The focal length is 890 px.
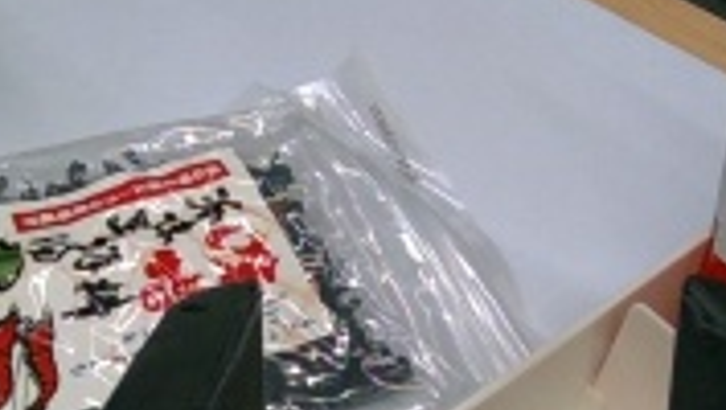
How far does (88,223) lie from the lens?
0.321 metres

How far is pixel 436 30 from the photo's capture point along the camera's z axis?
457 mm

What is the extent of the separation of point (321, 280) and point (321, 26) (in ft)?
0.611

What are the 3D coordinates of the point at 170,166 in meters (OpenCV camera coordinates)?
(-0.073, -0.014, 0.345)

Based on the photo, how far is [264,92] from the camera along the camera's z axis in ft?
1.299

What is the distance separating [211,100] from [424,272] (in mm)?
142

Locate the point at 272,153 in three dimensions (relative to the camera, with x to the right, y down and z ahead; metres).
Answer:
(-0.035, -0.019, 0.357)

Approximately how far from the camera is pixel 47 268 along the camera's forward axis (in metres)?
0.299

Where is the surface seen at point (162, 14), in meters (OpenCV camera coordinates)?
(-0.100, -0.094, 0.458)

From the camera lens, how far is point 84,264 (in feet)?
0.988

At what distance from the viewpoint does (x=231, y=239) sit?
31.7 cm

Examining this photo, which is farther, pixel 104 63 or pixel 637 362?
pixel 104 63

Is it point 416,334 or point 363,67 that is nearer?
point 416,334

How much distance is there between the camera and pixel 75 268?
0.985 feet

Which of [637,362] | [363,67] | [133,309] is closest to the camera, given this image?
[637,362]

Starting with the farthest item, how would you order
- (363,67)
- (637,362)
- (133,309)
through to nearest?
(363,67)
(133,309)
(637,362)

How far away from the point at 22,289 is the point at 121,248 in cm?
3.5

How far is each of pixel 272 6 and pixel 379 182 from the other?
0.152 meters

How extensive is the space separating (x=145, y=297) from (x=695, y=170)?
0.242 metres

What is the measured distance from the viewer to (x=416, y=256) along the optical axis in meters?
0.330

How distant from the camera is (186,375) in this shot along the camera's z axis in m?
0.079

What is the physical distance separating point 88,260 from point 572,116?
0.226 metres
